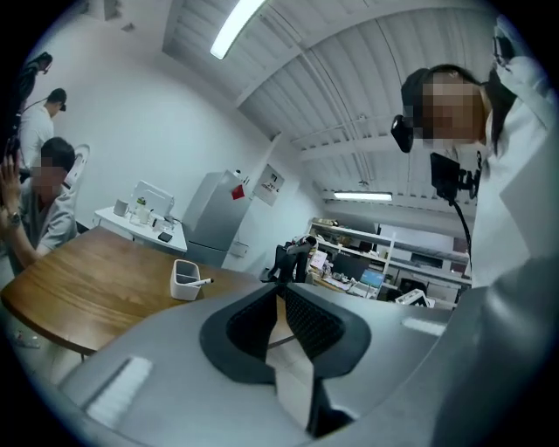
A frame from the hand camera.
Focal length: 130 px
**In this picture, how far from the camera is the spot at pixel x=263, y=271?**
2.5 meters.

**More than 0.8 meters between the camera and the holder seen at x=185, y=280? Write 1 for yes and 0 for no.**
0

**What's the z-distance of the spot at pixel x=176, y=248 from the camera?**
0.7 meters.

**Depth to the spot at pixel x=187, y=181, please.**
1.5 meters.

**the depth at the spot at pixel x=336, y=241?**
3.5 meters.

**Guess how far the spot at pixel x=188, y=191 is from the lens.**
1.5 meters.

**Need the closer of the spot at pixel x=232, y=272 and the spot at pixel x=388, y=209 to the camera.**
The spot at pixel x=232, y=272.

